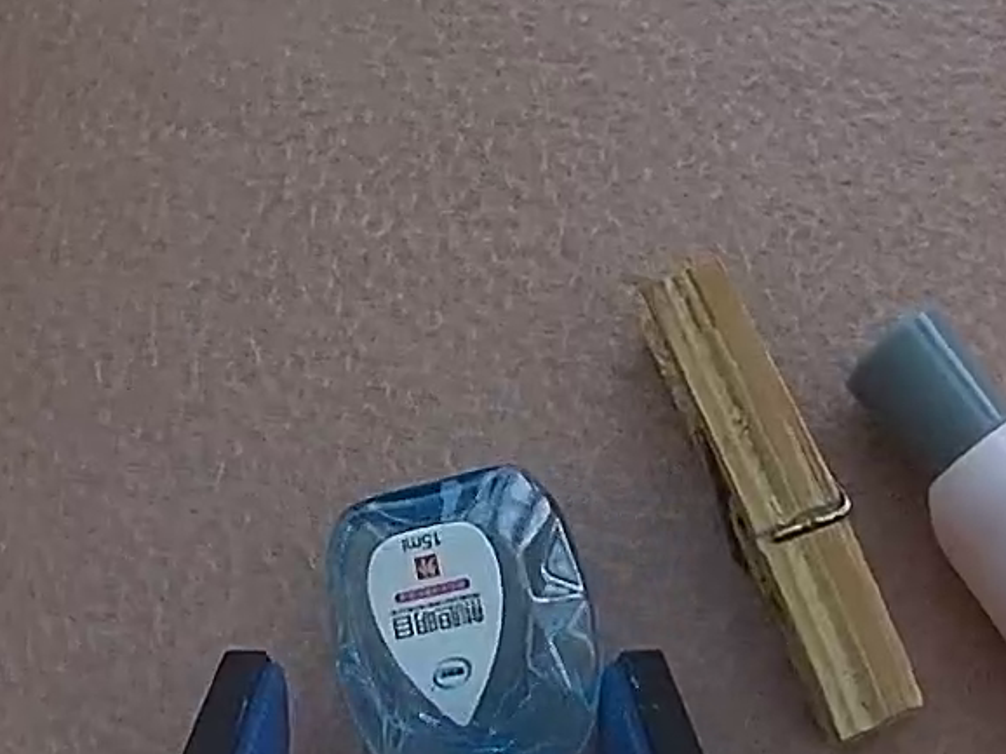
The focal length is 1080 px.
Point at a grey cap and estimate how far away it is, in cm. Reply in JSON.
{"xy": [921, 383], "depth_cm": 11.5}
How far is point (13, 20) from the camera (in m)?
0.186
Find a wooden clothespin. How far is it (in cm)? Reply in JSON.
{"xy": [785, 511], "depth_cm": 11.7}
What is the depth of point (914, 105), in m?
0.143
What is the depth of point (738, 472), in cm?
12.0
